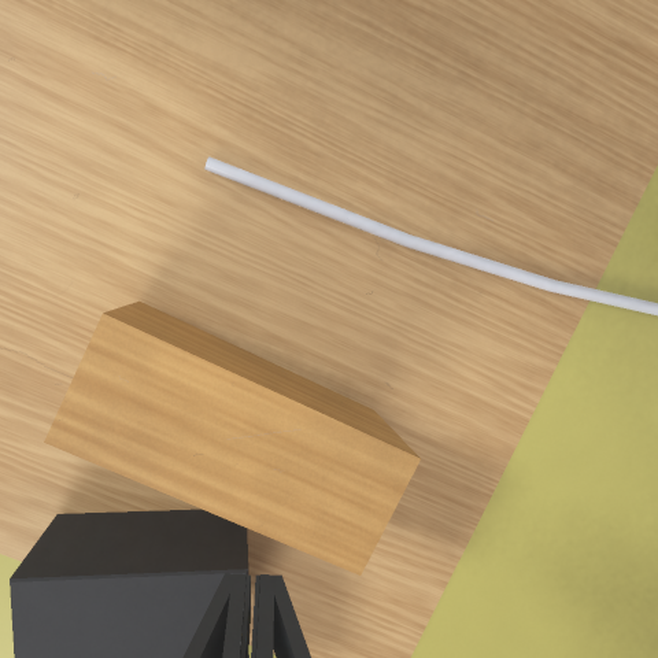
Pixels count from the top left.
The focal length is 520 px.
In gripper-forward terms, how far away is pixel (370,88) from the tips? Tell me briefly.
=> The approach depth from the fingertips to pixel (370,88) is about 0.159 meters.
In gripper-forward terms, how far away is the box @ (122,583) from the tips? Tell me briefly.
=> The approach depth from the fingertips to the box @ (122,583) is about 0.068 meters.
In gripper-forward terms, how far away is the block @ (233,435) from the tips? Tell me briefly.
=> The approach depth from the fingertips to the block @ (233,435) is about 0.072 meters.
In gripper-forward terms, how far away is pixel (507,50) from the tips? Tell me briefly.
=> The approach depth from the fingertips to pixel (507,50) is about 0.167 meters.
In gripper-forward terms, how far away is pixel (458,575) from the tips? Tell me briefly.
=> The approach depth from the fingertips to pixel (458,575) is about 0.118 meters.
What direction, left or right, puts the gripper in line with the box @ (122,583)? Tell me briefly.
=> The box @ (122,583) lies to the gripper's left.
